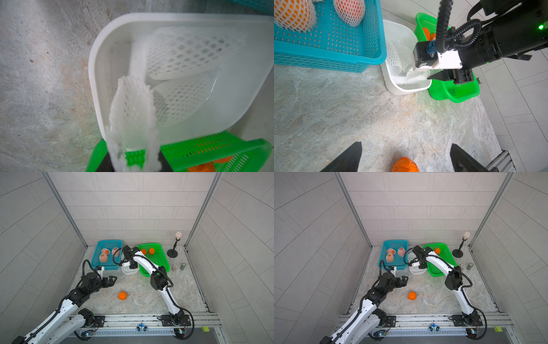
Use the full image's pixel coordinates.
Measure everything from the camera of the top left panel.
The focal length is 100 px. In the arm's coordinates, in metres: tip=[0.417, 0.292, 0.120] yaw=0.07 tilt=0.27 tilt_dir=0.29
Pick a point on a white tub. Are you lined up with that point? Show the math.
White tub: pixel (95, 74)
Going straight down, the gripper lands at: (119, 97)
Gap right in the picture ≈ -0.031 m
Gap up in the picture ≈ 0.059 m
Picture right, in the arm's axes = (cos(yaw), sin(yaw)) = (cos(0.07), sin(0.07)) = (0.998, 0.070)
Picture up, in the arm's axes = (-sin(yaw), cos(yaw)) = (-0.070, 0.998)
Move = gap right × picture right + gap up × picture up = -0.031 × (0.998, 0.070) + 0.059 × (-0.070, 0.998) = (-0.035, 0.057) m
Target = tip + move = (0.417, 0.292) + (-0.035, 0.057) = (0.382, 0.349) m
Distance to move = √((-0.035)² + 0.057²) = 0.067 m
Lined up (within 0.02 m)? 0.067 ≥ 0.02, so no
